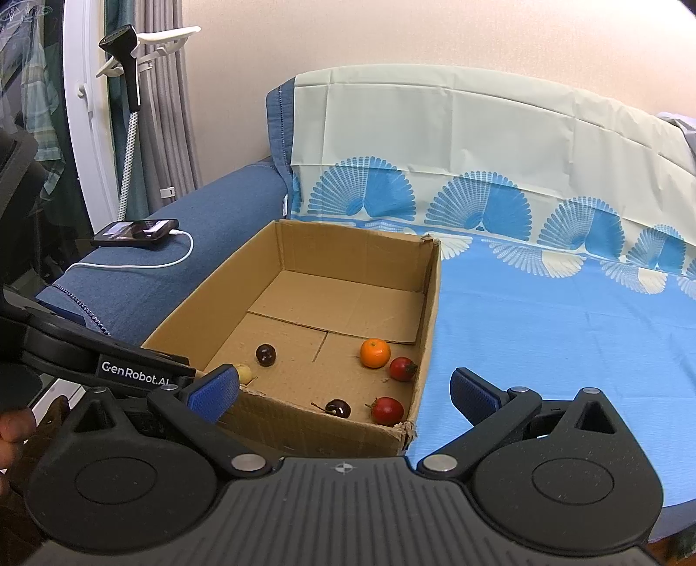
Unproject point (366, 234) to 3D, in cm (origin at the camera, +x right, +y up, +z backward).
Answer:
(3.4, 9.2, -51.6)

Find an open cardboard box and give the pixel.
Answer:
(429, 305)

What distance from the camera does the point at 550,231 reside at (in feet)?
2.288

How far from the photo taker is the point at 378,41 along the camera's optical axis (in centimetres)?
71.9

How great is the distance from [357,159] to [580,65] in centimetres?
73.7

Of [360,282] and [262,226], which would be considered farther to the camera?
[262,226]

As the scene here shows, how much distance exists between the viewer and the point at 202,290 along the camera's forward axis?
1.272 ft

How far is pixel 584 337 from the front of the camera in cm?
45.8

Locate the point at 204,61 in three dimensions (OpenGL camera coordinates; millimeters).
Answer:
(-497, 816, -857)

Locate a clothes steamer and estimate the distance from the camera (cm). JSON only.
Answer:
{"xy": [126, 70], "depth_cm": 56.7}

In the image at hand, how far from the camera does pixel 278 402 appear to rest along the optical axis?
0.817ft

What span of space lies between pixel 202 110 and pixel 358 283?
0.935 meters

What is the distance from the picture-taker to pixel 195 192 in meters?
0.641

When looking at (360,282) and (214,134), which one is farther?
(214,134)

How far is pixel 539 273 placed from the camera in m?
0.624

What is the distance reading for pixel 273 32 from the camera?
76.2cm

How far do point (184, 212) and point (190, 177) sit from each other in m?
0.636

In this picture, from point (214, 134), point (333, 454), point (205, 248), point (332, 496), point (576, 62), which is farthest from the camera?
point (214, 134)

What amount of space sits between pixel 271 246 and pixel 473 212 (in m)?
0.488

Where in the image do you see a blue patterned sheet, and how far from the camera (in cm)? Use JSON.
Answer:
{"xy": [543, 331], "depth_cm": 48.2}
